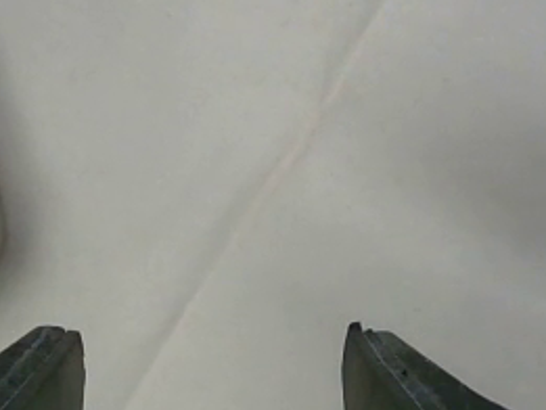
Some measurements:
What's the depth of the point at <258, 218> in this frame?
29.1 centimeters
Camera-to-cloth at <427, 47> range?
27.1 centimeters
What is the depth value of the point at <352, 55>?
27.6 centimeters
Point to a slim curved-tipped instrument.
There isn't a slim curved-tipped instrument in this view.
